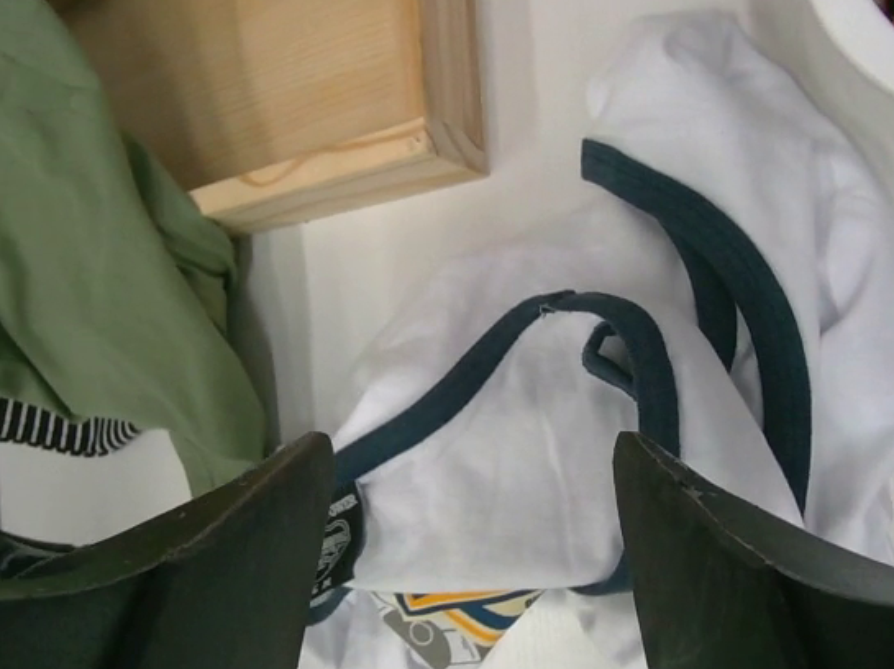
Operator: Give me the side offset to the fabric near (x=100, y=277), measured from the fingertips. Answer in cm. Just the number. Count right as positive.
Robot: -22.1
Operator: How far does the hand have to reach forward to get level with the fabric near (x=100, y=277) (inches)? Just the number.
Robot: 7.6
